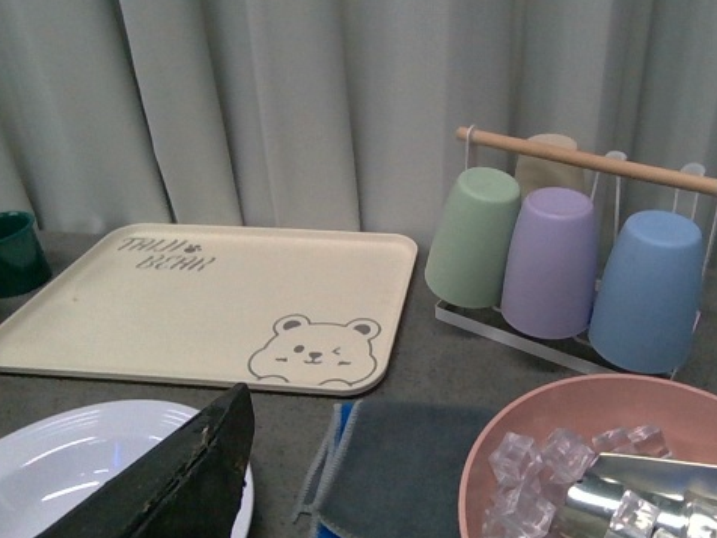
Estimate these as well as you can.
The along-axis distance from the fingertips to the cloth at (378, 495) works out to 20 centimeters.
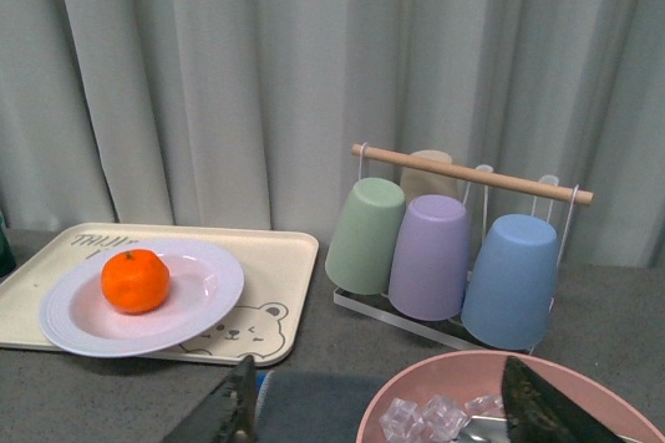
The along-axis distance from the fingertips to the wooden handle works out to 39 centimeters.
